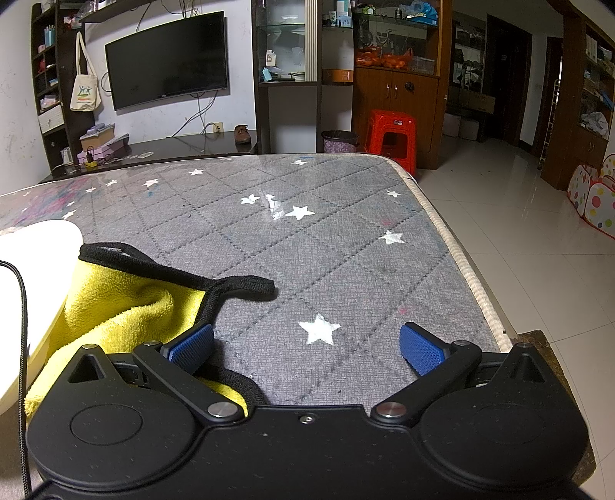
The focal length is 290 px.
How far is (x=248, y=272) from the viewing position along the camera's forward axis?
0.195m

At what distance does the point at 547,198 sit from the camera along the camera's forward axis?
2079mm

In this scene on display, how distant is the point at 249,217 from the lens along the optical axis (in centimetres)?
25.3

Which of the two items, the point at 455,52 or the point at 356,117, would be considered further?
the point at 455,52

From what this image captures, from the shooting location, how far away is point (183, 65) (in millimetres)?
1641

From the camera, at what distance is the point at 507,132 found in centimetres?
354.8

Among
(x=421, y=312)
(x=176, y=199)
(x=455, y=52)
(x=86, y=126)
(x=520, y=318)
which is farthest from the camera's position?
(x=455, y=52)

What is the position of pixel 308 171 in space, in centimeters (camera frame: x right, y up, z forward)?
(0.0, 10.0, 33.9)

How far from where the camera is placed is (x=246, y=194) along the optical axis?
289mm

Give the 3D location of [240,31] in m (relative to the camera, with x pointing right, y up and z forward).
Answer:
(-0.486, 1.589, 1.552)

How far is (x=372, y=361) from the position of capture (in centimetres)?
13.9

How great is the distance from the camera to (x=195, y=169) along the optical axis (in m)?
0.358

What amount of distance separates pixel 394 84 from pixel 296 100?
738 millimetres

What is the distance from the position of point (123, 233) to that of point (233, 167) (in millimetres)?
171

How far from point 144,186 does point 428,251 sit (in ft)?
1.118

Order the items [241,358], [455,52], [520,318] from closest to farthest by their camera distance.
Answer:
1. [241,358]
2. [520,318]
3. [455,52]

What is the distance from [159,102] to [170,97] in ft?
0.437

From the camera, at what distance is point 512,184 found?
2.225 metres

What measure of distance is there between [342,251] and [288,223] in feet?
0.192

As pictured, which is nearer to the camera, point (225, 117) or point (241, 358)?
point (241, 358)

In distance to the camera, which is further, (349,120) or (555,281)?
(349,120)

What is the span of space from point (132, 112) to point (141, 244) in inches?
95.01

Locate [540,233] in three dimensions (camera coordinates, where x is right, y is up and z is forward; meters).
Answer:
(1.687, 0.151, 1.585)
